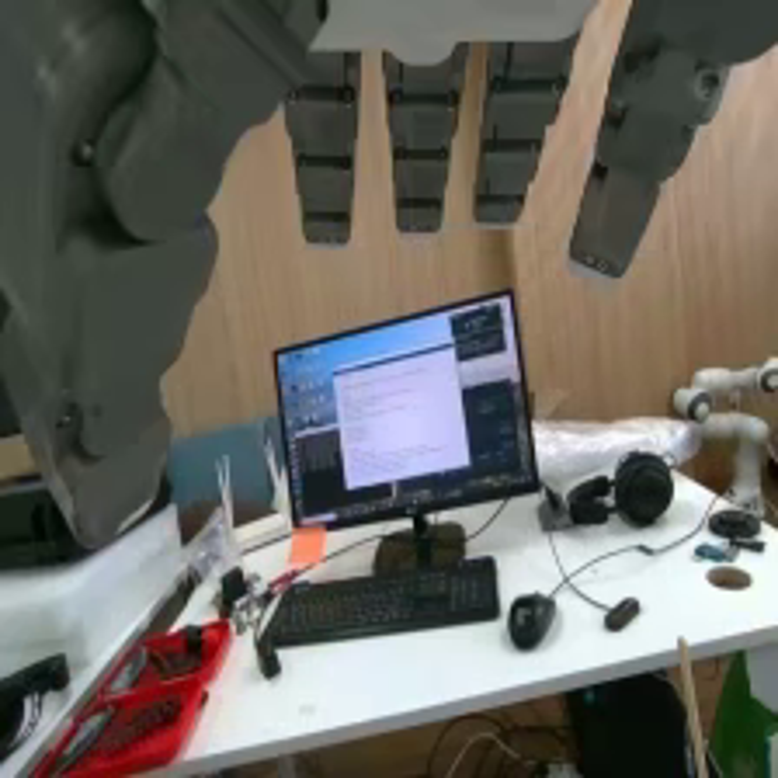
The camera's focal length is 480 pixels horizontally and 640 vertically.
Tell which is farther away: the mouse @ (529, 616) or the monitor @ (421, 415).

the monitor

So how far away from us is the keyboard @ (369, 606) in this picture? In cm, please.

89.1 cm

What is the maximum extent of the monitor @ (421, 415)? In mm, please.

527 mm

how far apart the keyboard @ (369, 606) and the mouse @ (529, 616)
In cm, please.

30.4 cm

